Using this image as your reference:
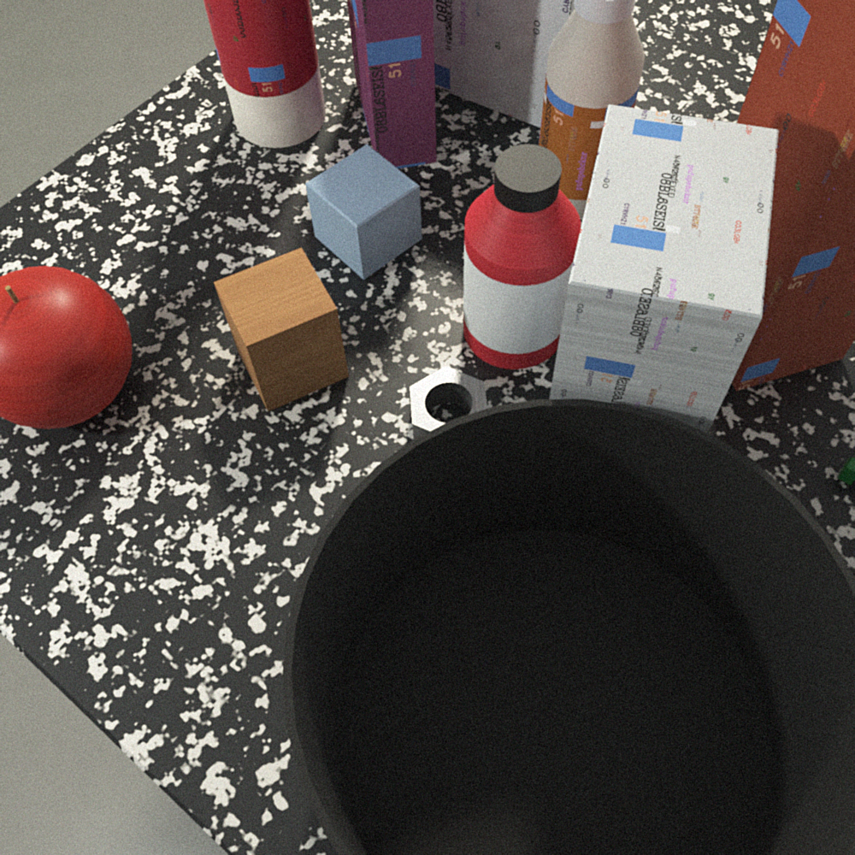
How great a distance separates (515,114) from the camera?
60.2cm

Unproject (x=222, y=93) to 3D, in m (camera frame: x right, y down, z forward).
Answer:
(-0.138, -0.225, 0.624)

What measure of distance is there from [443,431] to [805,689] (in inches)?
6.86

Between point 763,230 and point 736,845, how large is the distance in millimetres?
247

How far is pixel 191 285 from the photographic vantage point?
541mm

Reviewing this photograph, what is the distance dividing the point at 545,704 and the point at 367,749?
81 mm

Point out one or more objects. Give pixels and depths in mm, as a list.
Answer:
- block (284, 327): 449 mm
- cube (365, 210): 506 mm

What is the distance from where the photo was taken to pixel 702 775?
39.4cm

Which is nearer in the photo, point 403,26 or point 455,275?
point 403,26

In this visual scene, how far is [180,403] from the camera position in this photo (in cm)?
50.0

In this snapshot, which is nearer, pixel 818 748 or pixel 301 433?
pixel 818 748

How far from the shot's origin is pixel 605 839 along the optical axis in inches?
15.05

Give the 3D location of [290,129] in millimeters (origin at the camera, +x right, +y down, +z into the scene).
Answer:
(-87, -189, 587)

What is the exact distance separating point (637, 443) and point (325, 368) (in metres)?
0.185

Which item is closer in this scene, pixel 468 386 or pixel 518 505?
pixel 518 505

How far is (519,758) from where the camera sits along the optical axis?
39.9 centimetres

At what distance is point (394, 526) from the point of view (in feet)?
1.276

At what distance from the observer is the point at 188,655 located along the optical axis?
16.92 inches
